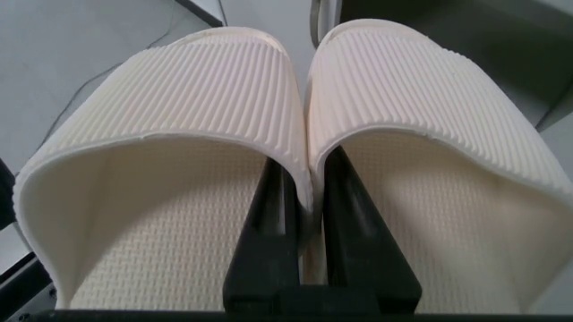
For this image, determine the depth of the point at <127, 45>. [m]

1.39 metres

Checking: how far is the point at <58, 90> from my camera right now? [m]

1.35 metres

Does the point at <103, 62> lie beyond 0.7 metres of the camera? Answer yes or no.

yes

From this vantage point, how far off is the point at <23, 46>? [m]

1.46 metres

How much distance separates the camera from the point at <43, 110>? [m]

1.32 metres

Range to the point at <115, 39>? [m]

1.42 metres

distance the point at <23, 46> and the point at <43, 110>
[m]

0.42 metres

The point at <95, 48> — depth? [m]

1.41 metres

